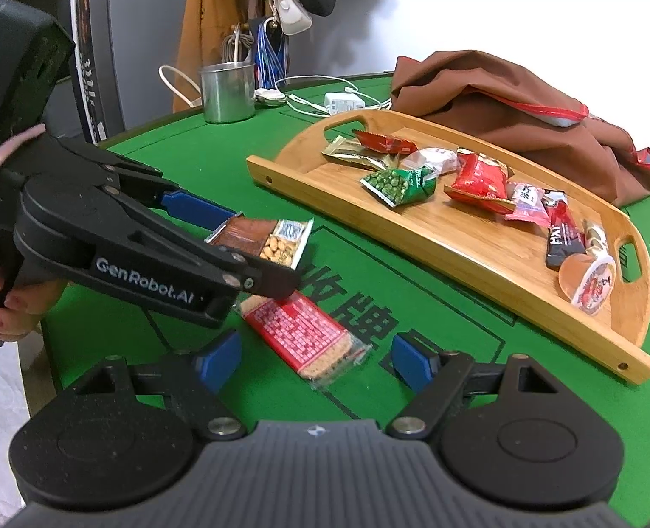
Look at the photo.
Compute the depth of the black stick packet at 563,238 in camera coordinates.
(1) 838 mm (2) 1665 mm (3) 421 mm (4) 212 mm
4
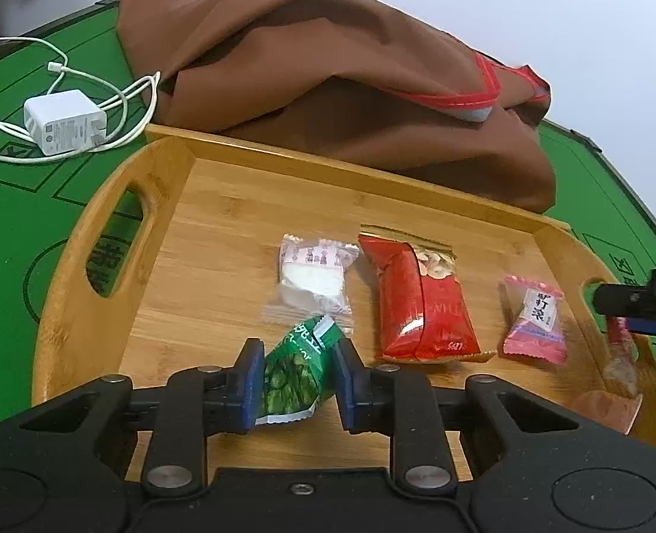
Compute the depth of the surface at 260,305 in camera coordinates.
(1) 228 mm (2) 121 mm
1
